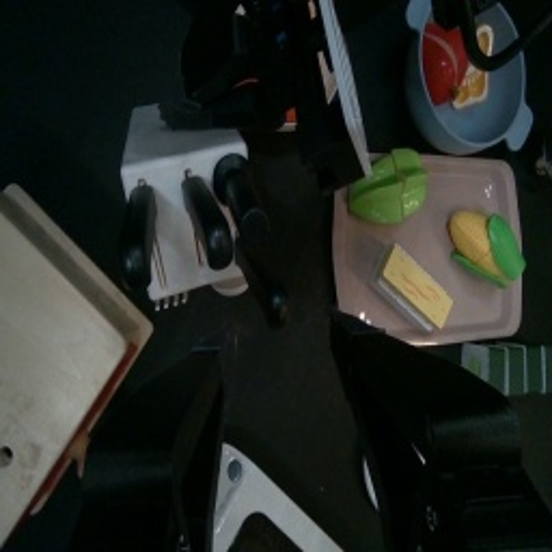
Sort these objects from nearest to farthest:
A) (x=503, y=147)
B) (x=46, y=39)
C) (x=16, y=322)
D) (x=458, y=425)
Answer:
1. (x=458, y=425)
2. (x=16, y=322)
3. (x=46, y=39)
4. (x=503, y=147)

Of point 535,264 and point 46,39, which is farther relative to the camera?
point 535,264

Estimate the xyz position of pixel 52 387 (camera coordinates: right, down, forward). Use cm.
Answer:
(-13.1, 4.7, 19.5)

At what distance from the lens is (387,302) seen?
33.9 centimetres

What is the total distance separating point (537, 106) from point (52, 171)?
501mm

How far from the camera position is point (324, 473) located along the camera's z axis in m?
0.326

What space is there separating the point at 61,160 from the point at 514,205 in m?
0.451

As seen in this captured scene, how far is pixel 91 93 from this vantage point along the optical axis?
293 millimetres

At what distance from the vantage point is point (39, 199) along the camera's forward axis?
0.286 meters

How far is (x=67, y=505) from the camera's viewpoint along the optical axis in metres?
0.285

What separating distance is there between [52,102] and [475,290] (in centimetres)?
42.9

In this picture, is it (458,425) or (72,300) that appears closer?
(458,425)

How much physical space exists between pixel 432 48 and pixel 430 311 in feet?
0.616

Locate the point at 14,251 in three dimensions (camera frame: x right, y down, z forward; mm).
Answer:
(-152, -12, 193)

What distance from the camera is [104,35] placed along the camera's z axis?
29.5 cm

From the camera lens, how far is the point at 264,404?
0.316 meters

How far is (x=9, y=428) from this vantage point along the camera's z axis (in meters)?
0.190

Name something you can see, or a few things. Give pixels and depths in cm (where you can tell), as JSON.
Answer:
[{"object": "yellow slab", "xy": [417, 285], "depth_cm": 31.0}, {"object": "holder", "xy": [182, 199]}, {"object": "green vegetable", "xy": [391, 188], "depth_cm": 30.3}, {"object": "corn cob", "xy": [481, 244], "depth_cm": 32.9}, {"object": "pink tray", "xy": [425, 251], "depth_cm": 34.8}]
